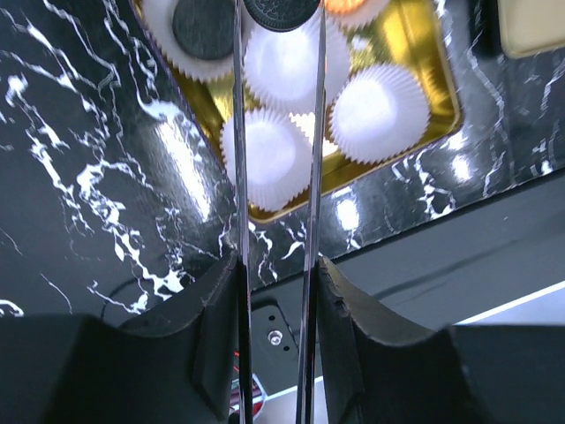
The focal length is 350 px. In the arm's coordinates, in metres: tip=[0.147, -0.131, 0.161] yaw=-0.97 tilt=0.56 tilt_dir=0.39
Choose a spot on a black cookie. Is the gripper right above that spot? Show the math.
Black cookie: at (203, 22)
Spot straight below the gripper: (260, 188)
Error right in the picture ≈ -0.037 m
Error up in the picture ≈ 0.115 m
Picture right, in the arm's axes = (cos(yaw), sin(yaw)) = (cos(-0.97), sin(-0.97)) = (0.565, -0.825)
Picture up, in the arm's axes = (-sin(yaw), cos(yaw)) = (0.825, 0.565)
Move = error right × picture right + error up × picture up = -0.037 × (0.565, -0.825) + 0.115 × (0.825, 0.565) = (0.074, 0.095) m
Target = tip + move = (0.147, -0.131) + (0.074, 0.095) = (0.221, -0.036) m
Distance to move = √(0.074² + 0.095²) = 0.120 m
Lined up (within 0.02 m)? 0.120 ≥ 0.02, so no
